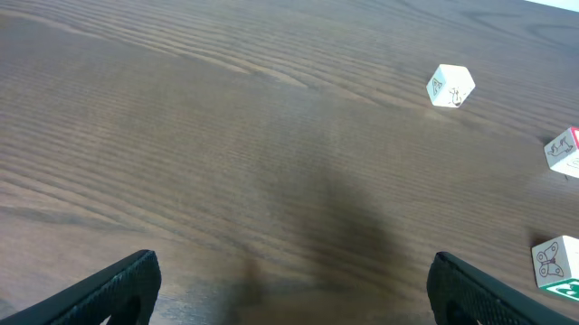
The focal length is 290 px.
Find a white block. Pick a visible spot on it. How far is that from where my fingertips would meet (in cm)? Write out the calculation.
Where the fingertips would meet: pixel (288, 266), depth ≈ 9.5 cm
White block: pixel (450, 84), depth ≈ 28.6 cm
Ahead = object depth − fingertip depth = 28.6 − 9.5 = 19.1 cm
Right of the fingertips ≈ 15.7 cm
Down from the fingertips ≈ -11.1 cm
Distance = √(ahead² + right² + down²) = √(19.1² + 15.7² + (-11.1)²) = 27.1 cm
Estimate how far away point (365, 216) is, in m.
0.224
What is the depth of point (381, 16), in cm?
39.9
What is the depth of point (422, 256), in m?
0.210
